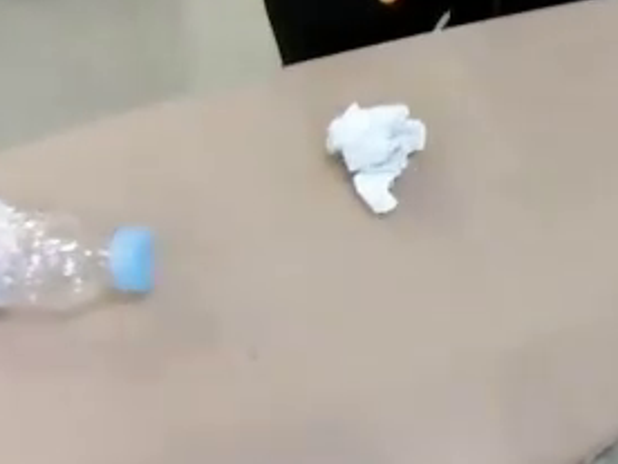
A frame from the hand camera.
Query: In the actual world, the bottle located at <5, 254> is how far from the table located at <518, 279>?
Result: Roughly 0.276 m.
Query: camera to the paper ball located at <377, 151> distance pls
Result: Somewhere near 0.441 m.
Query: Check whether the distance from the camera to the spot at <256, 420> is below 0.18 m.
Result: no
Query: What is the distance between the spot at <542, 422> and the paper ball located at <377, 151>, measured point to point?
Result: Around 0.170 m.
Query: Less than 0.2 m from the camera: is that where the table located at <518, 279> is?
Result: no
